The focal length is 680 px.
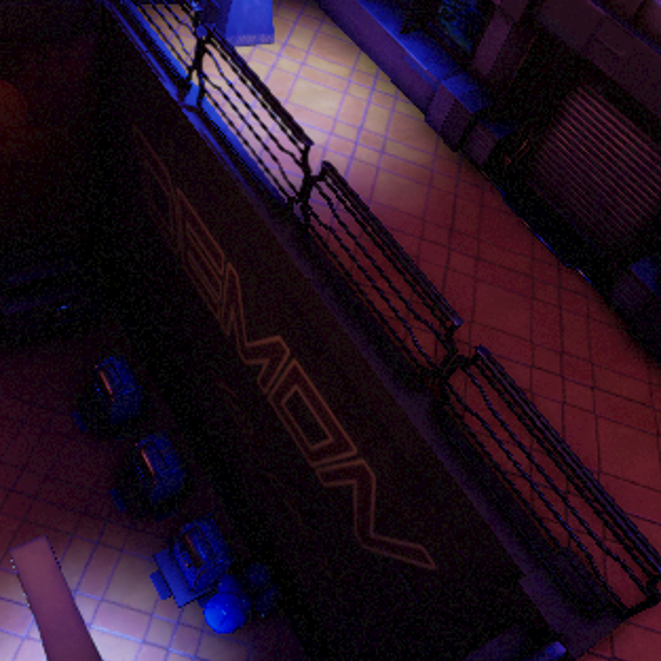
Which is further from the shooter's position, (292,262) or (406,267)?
(292,262)

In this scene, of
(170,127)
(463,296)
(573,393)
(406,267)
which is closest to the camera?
(406,267)

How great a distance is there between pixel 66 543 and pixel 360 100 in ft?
30.3

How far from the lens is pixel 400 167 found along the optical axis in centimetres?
1109

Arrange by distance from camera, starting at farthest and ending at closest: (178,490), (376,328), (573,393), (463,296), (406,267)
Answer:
(178,490)
(463,296)
(573,393)
(376,328)
(406,267)

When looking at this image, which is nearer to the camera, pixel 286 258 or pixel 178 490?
pixel 286 258

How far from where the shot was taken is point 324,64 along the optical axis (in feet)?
40.9

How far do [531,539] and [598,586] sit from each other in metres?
0.83

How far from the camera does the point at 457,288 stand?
31.6 ft

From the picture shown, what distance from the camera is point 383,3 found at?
12.8 metres

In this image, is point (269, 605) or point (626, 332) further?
point (269, 605)

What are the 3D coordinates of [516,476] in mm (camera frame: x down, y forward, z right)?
(1708, 7850, 2145)

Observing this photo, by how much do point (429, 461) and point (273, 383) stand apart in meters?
3.38

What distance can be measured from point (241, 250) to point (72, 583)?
6.31 meters

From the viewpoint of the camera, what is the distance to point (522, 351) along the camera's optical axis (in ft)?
30.2

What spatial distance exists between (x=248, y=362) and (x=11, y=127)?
6167mm

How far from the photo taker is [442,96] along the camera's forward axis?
458 inches

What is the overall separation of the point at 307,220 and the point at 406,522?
395 cm

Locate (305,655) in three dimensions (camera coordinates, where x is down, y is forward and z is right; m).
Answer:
(5.58, 11.29, -0.45)

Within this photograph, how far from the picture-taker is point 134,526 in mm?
11870

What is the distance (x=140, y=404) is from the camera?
12.8 m

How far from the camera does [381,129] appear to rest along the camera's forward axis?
458 inches

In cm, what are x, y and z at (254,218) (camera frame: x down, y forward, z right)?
(-148, 913, -104)
